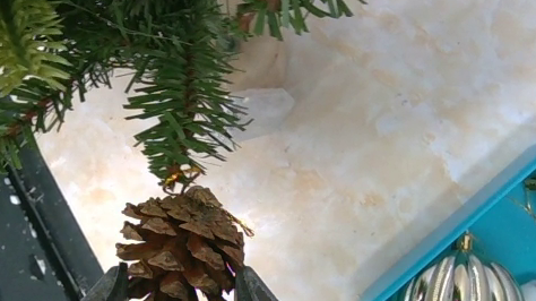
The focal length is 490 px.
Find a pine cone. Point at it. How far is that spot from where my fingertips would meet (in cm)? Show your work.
Where the fingertips would meet: pixel (184, 275), depth ≈ 14.9 cm
Pine cone: pixel (184, 256), depth ≈ 13.2 cm
Ahead = object depth - fingertip depth = 13.2 - 14.9 = -1.7 cm
Right of the fingertips ≈ 0.1 cm
Down from the fingertips ≈ -0.8 cm
Straight-line distance = √(ahead² + right² + down²) = √((-1.7)² + 0.1² + (-0.8)²) = 1.9 cm
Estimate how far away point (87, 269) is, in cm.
41.3
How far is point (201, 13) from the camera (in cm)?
19.5
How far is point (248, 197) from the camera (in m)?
0.376
